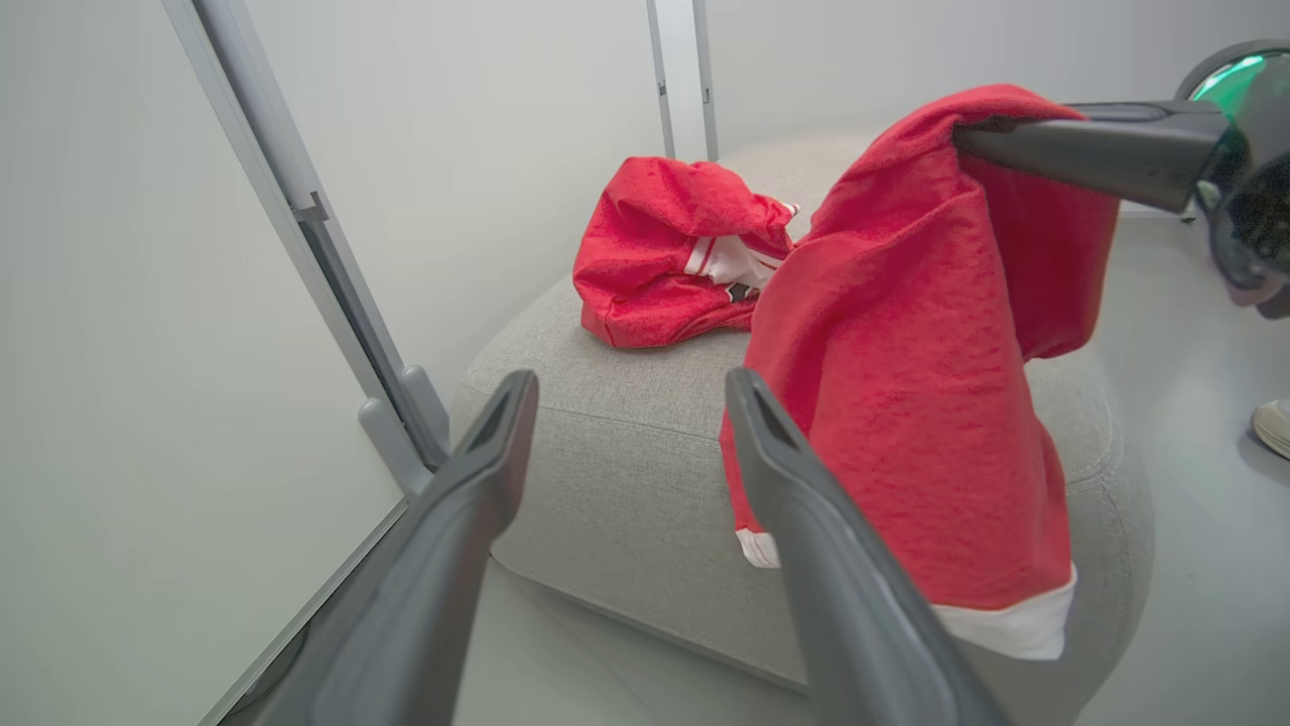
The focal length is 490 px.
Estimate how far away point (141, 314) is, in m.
0.428
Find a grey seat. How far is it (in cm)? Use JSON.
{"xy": [620, 535], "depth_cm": 39.7}
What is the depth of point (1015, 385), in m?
0.146
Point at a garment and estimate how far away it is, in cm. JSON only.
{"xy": [687, 243], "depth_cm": 39.5}
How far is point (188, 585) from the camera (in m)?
0.469
